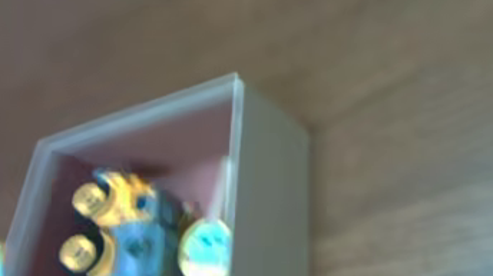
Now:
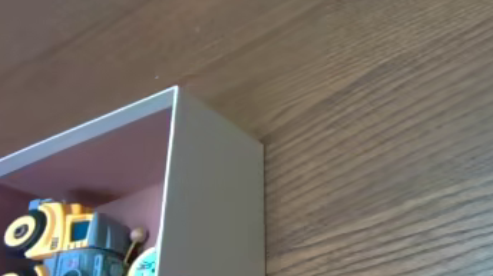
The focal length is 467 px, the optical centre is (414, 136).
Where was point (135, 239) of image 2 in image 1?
[187, 212]
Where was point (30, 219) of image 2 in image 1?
[96, 188]
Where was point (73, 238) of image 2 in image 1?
[136, 209]
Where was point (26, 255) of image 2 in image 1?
[95, 222]
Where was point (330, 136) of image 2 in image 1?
[373, 129]
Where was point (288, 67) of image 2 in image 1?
[334, 60]
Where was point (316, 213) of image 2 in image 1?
[358, 200]
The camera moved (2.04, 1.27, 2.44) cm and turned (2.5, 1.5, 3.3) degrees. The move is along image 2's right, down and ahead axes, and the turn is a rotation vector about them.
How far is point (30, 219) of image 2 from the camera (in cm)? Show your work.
Same point in image 1: (96, 188)
Lens distortion: too large to triangulate
Depth ≈ 33.5 cm
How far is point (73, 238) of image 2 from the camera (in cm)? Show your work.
Same point in image 1: (136, 209)
Lens distortion: small
Without the rotation = (136, 209) rotated by (-2.5, -1.5, -3.3) degrees = (122, 248)
Shift in x = 122 - 73 = 49 px
Pixels from centre = 122 - 414 = -292 px
Depth = (focal length * move right - pixels from centre * move ahead) / shift = (467 * 2.04 - (-292) * 2.44) / 49 = (952.68 - (-712.48)) / 49 = 1665.16 / 49 = 34.0 cm
